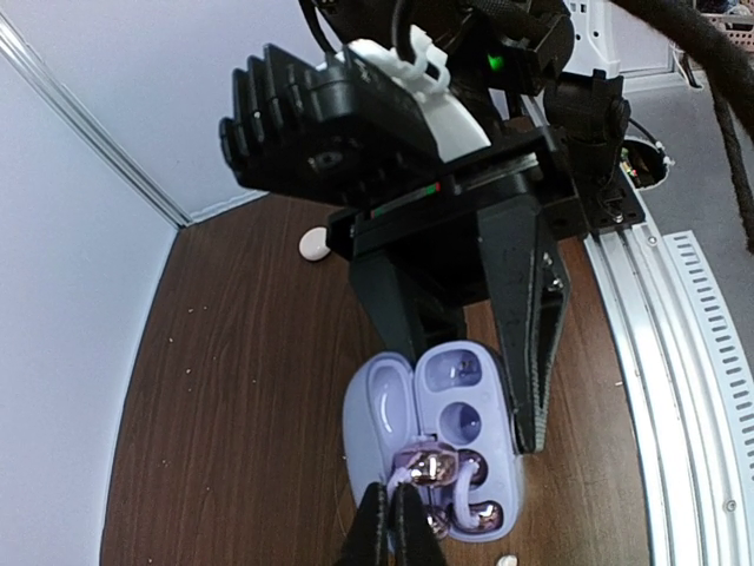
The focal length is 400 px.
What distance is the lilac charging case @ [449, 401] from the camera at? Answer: 11.3 cm
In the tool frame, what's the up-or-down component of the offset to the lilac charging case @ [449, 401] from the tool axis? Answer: 1.1 cm up
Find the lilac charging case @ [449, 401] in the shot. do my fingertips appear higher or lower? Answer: lower
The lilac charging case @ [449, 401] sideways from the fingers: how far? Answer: 1.7 cm to the right
